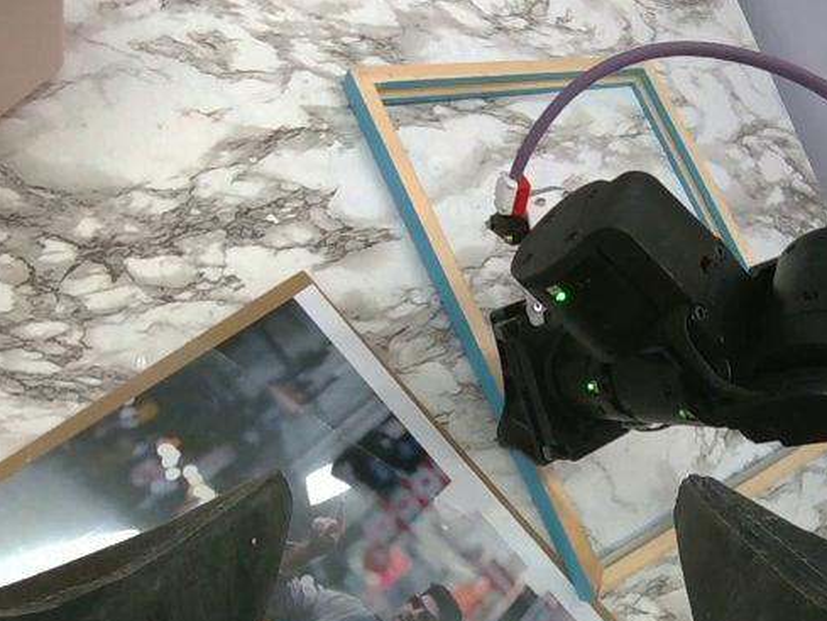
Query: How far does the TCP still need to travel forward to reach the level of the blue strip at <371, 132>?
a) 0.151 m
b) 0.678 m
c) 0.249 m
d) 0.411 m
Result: d) 0.411 m
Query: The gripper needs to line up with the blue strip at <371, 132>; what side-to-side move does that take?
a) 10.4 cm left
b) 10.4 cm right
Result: a) 10.4 cm left
